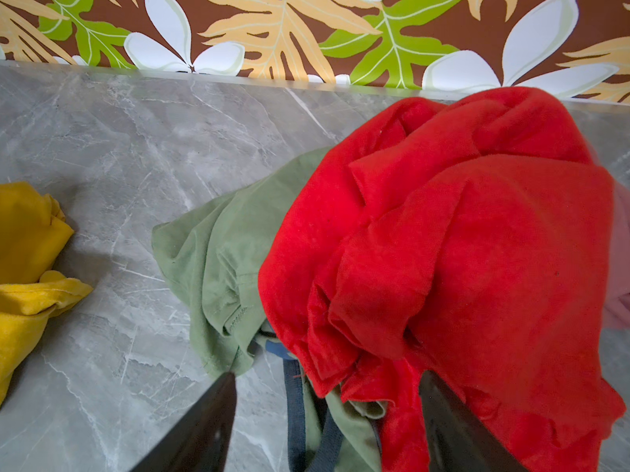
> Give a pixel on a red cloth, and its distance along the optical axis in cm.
x=460, y=245, 11.6 cm
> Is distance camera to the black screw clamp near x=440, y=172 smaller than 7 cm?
no black screw clamp in this image
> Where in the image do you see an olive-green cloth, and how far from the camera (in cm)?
x=219, y=262, 21.8 cm
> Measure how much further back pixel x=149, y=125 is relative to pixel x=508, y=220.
approximately 29.4 cm
